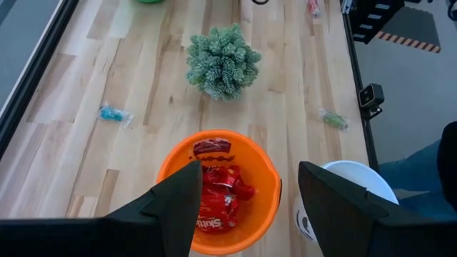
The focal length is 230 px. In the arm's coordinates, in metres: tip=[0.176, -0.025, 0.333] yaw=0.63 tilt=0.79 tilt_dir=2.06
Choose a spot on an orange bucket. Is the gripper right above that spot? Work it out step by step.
Orange bucket: pixel (221, 147)
Where the gripper would land: (213, 217)
Offset right in the image: about 0.009 m
Offset up in the image: about 0.105 m
Image right, in the arm's axes = (cos(yaw), sin(yaw)) = (cos(0.63), sin(0.63)) = (0.808, 0.589)
Image up, in the arm's axes = (-sin(yaw), cos(yaw)) = (-0.589, 0.808)
Move = offset right * image right + offset up * image up = 0.009 * (0.808, 0.589) + 0.105 * (-0.589, 0.808) = (-0.055, 0.090) m
Target = tip + move = (0.176, -0.025) + (-0.055, 0.090) = (0.121, 0.065) m
Distance to move = sqrt((-0.055)^2 + 0.090^2) = 0.105 m
Lined up (within 0.02 m)? 0.105 >= 0.02, so no
